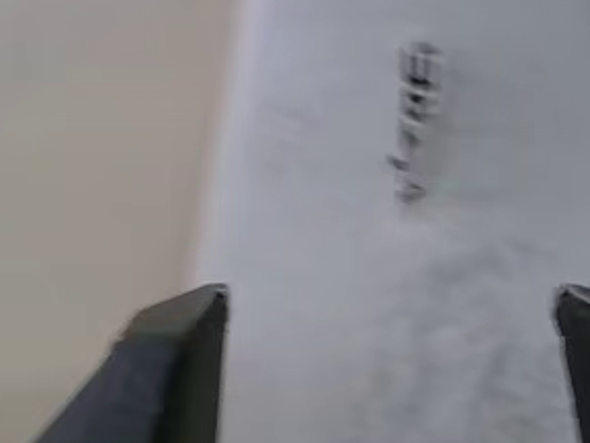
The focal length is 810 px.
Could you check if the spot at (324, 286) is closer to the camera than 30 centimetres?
Yes
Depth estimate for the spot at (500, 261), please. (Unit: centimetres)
15 centimetres
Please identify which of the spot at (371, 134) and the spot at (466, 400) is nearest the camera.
The spot at (466, 400)
